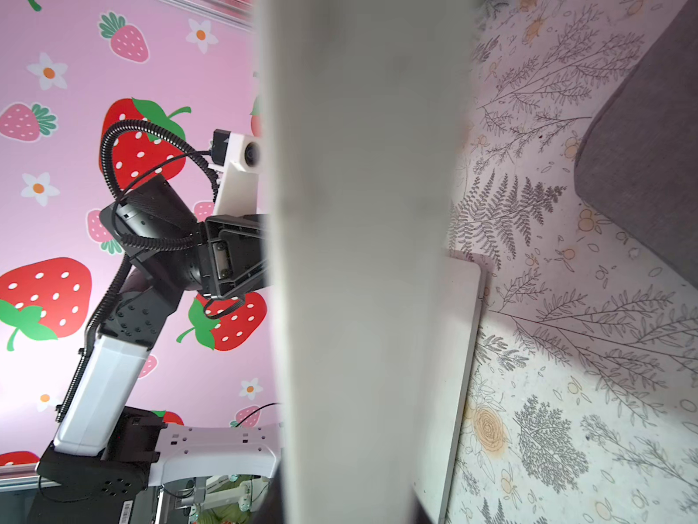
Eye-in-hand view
As far as I can tell, the laptop at (451, 349) is 342 millimetres from the camera.
The straight-line distance between the laptop at (451, 349) and the grey bag at (686, 159) is 238 millimetres.
Out of the grey bag at (686, 159) and the spot at (55, 57), the one further from the camera is the spot at (55, 57).
The vector from the spot at (597, 356) to the spot at (107, 190) has a length of 839 millimetres.
The distance from the spot at (465, 240) to the spot at (18, 346) is 920 millimetres.
From the camera, the spot at (18, 346) is more distant than the spot at (96, 391) by 285 millimetres.
